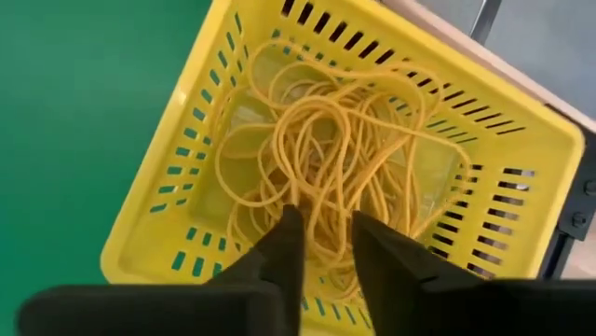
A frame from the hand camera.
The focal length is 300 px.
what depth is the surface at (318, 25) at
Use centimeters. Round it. Maybe 12 centimeters.
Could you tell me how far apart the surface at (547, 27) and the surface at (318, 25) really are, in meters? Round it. The distance is about 0.18 meters.
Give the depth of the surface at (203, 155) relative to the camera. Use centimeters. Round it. 13 centimeters or so.
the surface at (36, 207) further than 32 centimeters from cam no
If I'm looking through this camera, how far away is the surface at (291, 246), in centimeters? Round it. Looks like 8 centimeters.
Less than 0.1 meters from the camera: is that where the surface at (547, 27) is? no
